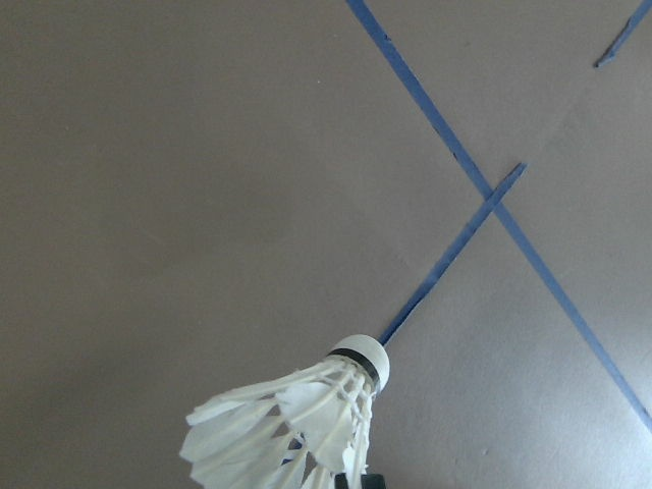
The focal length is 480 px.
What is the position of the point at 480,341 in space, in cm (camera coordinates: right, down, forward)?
(11.1, 6.4, 34.4)

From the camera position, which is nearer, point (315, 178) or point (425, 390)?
point (315, 178)

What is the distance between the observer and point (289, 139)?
10.33 inches

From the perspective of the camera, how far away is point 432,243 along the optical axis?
315 mm

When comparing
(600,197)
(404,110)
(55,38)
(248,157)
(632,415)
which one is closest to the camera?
(55,38)

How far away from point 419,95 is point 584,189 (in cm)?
17.4

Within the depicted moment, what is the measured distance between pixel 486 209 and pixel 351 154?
0.372 ft

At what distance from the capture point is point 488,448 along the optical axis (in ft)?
1.182

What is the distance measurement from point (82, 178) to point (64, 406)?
107 mm

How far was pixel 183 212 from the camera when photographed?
0.241 m

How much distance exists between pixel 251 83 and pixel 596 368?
1.203ft

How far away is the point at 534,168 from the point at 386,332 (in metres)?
0.166

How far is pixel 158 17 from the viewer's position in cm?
22.6

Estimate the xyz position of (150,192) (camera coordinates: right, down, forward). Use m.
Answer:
(-0.085, -0.030, 0.233)

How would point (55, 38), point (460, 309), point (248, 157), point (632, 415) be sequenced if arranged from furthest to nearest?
point (632, 415), point (460, 309), point (248, 157), point (55, 38)

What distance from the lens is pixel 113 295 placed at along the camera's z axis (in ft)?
0.754

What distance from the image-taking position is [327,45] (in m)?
0.267

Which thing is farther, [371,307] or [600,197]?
[600,197]

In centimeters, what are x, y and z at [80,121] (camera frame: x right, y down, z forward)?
(-11.0, -5.9, 21.6)

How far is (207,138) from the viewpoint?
0.242 meters

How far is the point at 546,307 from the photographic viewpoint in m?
0.373

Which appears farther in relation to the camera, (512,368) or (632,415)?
(632,415)

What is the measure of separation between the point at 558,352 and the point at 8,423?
371mm
